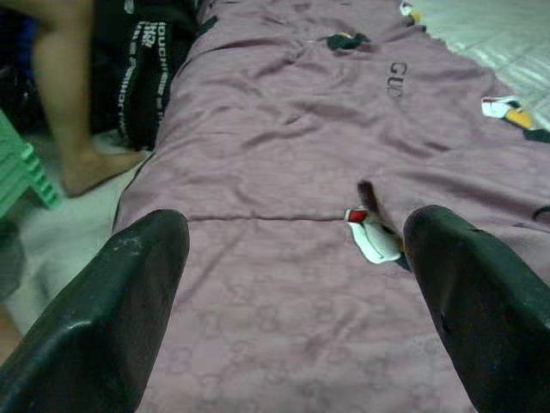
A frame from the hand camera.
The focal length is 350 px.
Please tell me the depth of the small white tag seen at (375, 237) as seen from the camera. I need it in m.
Its depth is about 0.271 m.
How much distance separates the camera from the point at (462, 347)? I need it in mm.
It's 74 mm away.
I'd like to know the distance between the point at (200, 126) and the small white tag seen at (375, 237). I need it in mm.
228 mm or so.
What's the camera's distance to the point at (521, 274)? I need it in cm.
Looks like 6.3 cm.
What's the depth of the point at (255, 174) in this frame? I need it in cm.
I'd estimate 32.4 cm.
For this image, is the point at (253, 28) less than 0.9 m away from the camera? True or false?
True.
